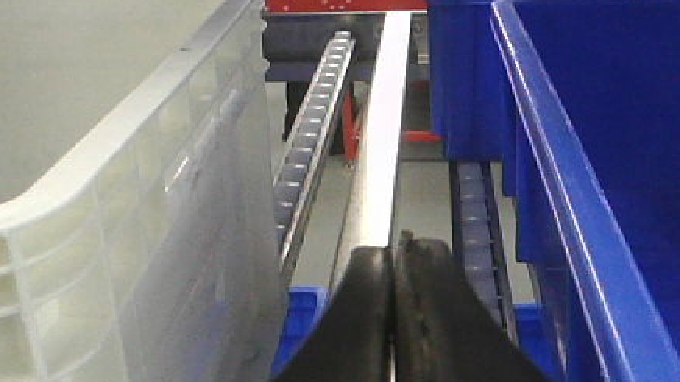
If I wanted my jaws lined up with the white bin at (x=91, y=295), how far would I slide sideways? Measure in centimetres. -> left 8.7
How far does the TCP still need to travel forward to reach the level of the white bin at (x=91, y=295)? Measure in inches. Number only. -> 3.5
